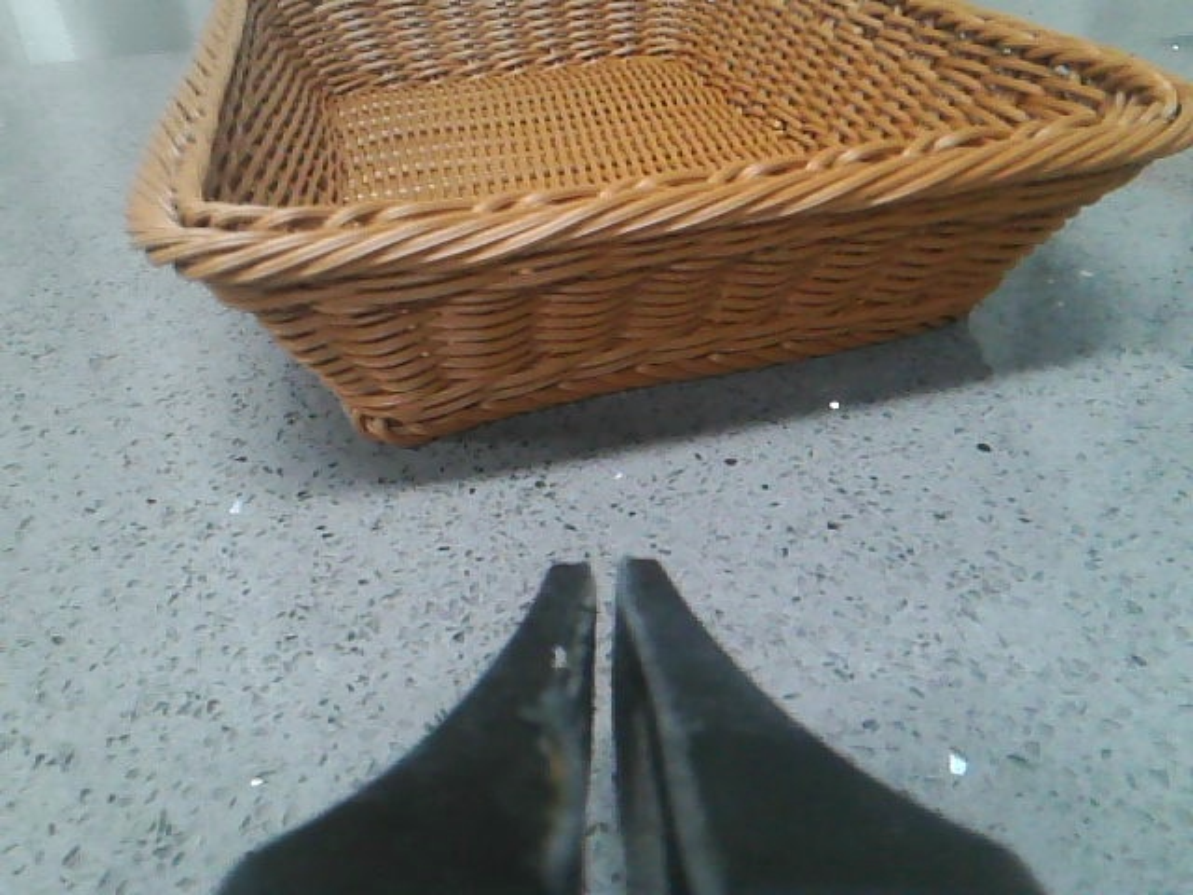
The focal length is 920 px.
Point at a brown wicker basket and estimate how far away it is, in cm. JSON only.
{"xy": [634, 207], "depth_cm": 17.3}
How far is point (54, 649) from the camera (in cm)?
17.5
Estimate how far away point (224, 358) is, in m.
0.26
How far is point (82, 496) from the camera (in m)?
0.21
